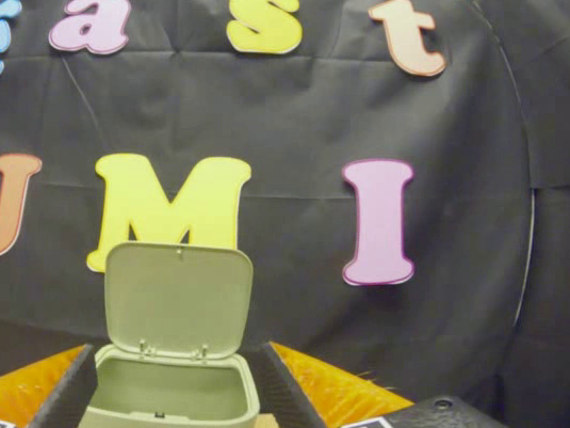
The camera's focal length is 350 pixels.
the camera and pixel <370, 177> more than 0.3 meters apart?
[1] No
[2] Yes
2
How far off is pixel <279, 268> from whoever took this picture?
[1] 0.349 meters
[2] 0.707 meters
2
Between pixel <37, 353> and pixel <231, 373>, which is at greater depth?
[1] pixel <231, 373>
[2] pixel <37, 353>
2
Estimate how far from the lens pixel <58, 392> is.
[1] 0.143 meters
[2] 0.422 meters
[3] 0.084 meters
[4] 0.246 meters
3
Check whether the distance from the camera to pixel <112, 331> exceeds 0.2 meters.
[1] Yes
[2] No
1
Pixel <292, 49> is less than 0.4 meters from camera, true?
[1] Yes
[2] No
2
